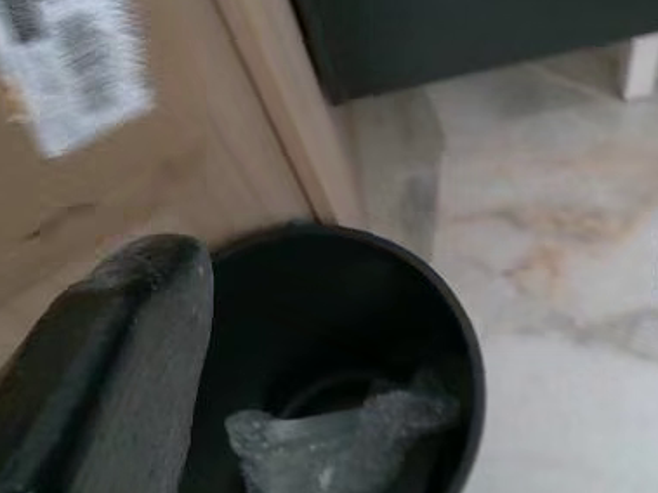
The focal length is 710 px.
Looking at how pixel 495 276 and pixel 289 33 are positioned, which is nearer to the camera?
pixel 289 33

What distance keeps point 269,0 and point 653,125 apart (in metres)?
0.568

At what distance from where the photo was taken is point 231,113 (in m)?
0.534

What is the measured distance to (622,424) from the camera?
0.737 metres

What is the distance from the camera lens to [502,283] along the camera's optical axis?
83.9 centimetres

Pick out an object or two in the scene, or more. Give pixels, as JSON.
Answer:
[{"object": "white printed label", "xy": [52, 28]}]

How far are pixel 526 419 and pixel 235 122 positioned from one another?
45.8 centimetres

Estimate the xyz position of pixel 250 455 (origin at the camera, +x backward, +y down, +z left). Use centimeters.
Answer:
(-67.2, 19.5, 7.3)

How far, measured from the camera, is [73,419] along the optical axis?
6.3 cm

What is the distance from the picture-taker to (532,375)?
78.5cm

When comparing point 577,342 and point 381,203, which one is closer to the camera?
point 577,342

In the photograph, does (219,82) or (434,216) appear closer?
(219,82)

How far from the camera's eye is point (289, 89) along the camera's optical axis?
0.538 metres

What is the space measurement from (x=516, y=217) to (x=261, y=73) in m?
0.470

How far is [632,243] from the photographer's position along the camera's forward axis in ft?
2.688

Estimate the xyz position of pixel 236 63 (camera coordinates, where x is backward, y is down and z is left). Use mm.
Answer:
(-485, -125, 63)

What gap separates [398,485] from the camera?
24.30 inches
